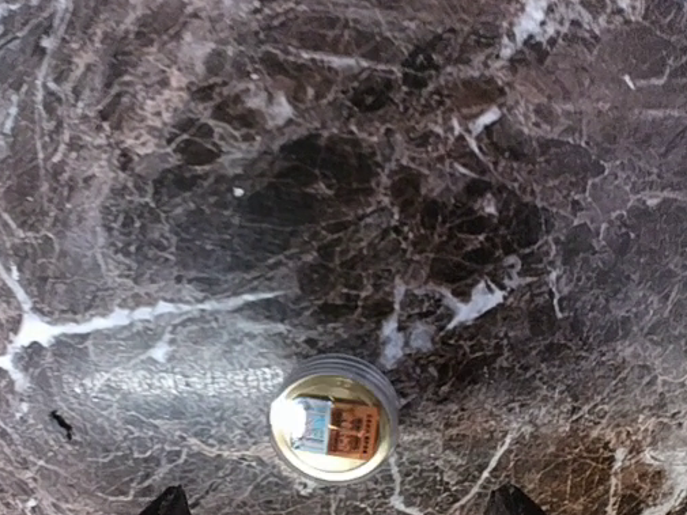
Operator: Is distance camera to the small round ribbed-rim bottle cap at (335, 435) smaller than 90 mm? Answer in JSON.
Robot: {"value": false}
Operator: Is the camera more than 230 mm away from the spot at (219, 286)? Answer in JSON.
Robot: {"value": false}
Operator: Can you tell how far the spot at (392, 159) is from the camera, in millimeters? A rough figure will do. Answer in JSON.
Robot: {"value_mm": 134}
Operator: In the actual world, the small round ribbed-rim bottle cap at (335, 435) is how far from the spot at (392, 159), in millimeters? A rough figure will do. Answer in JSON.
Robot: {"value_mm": 82}
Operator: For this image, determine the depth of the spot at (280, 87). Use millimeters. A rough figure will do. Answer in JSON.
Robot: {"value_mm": 133}
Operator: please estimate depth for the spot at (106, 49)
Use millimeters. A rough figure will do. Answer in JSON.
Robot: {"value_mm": 136}
